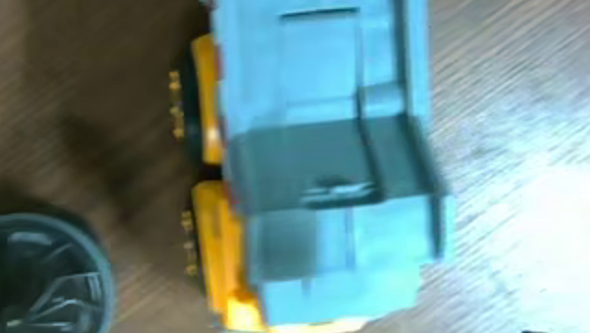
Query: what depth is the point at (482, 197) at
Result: 8.8 in.
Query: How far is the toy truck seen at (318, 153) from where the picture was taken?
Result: 5.3 in.
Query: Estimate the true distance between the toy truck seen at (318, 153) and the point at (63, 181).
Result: 3.8 in.
